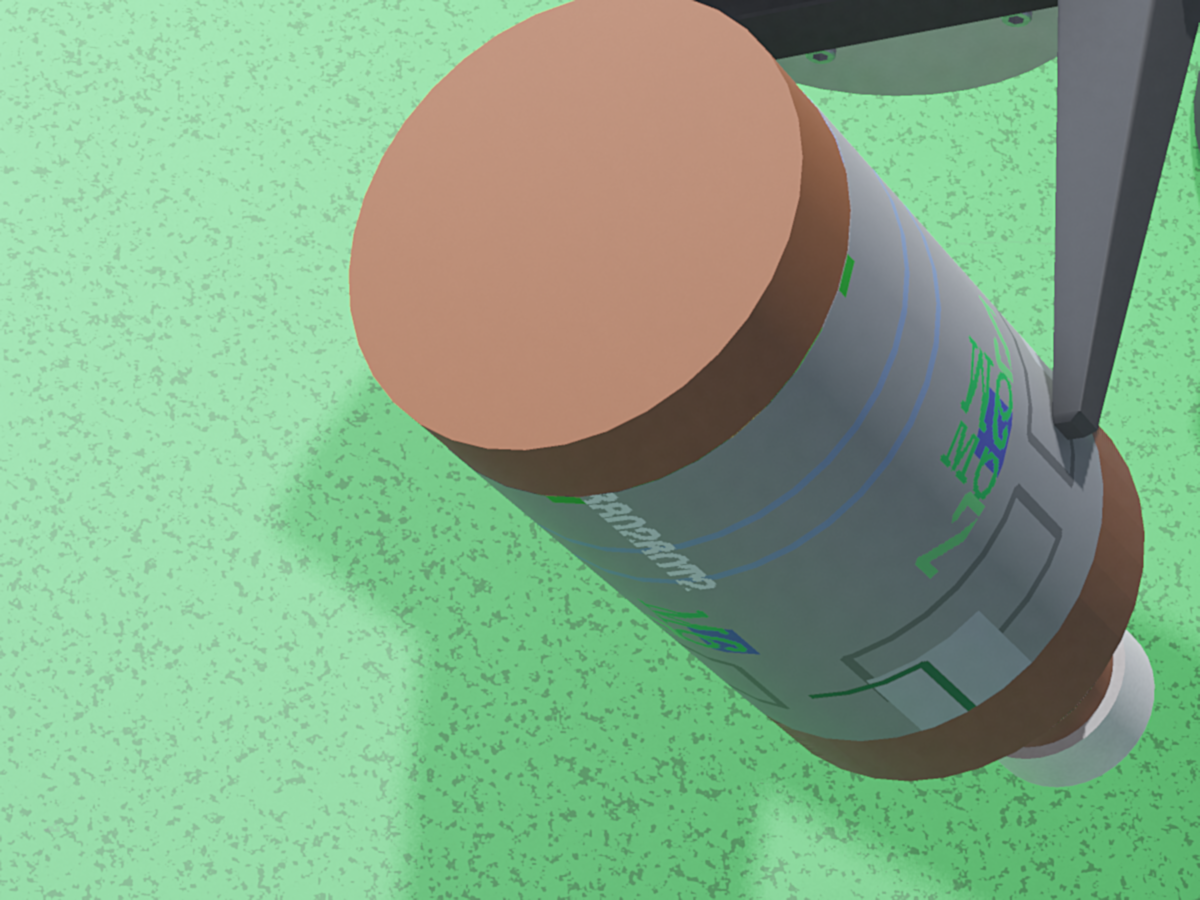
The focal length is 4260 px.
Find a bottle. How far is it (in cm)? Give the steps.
Pixel: (754, 396)
Opposite edges: (604, 580), (954, 262)
Size in pixels = sqrt((954 - 604)^2 + (580 - 262)^2) = 473 px
Physical size: about 6.6 cm
Distance = focal length * physical size / size in pixels = 4260 * 6.6 / 473 = 59.4 cm
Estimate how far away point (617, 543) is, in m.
0.574
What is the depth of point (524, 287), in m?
0.560
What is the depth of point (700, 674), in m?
0.880
